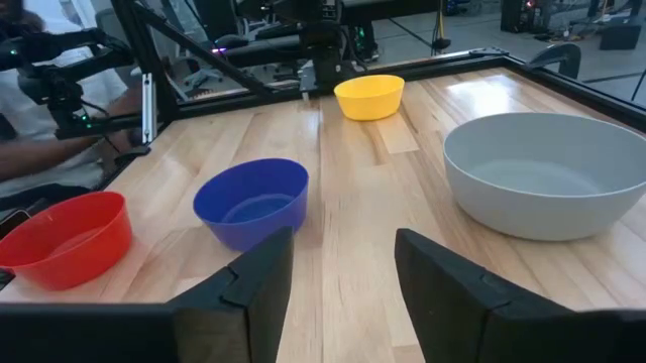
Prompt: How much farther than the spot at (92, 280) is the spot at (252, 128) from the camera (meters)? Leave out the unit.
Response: 0.286

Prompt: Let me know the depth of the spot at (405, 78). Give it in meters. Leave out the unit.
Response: 0.710

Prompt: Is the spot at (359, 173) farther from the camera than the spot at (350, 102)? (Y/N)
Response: N

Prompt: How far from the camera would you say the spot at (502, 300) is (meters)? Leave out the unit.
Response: 0.061

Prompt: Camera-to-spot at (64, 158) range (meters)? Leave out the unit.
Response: 0.797

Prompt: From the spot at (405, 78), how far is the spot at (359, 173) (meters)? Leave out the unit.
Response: 0.388

